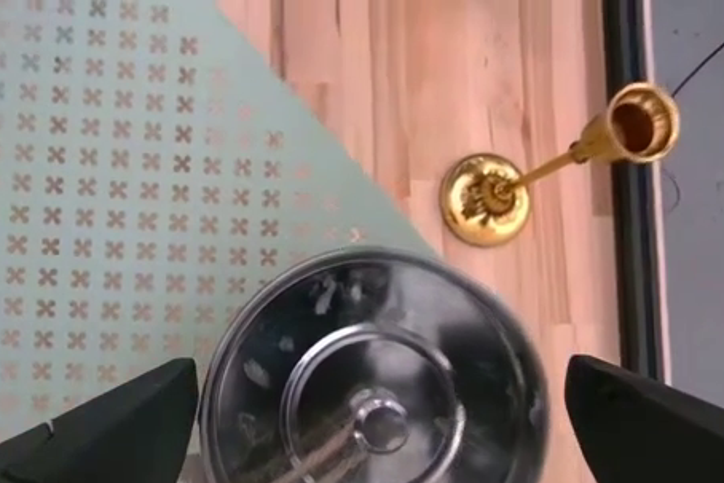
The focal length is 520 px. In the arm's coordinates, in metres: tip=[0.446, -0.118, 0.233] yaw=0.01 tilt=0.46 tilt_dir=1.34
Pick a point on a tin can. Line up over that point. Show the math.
Tin can: pixel (372, 429)
Going straight down, the gripper lands at: (386, 380)
Offset right in the image ≈ -0.004 m
Offset up in the image ≈ -0.009 m
Image right, in the arm's axes = (cos(yaw), sin(yaw)) = (cos(0.01), sin(0.01)) = (1.000, 0.010)
Image up, in the arm's axes = (-sin(yaw), cos(yaw)) = (-0.010, 1.000)
Move = offset right × image right + offset up × image up = -0.004 × (1.000, 0.010) + (-0.009) × (-0.010, 1.000) = (-0.004, -0.009) m
Target = tip + move = (0.446, -0.118) + (-0.004, -0.009) = (0.442, -0.127) m
Distance to move = √((-0.004)² + (-0.009)²) = 0.010 m
Already lined up (within 0.02 m)? 0.010 < 0.02, so yes
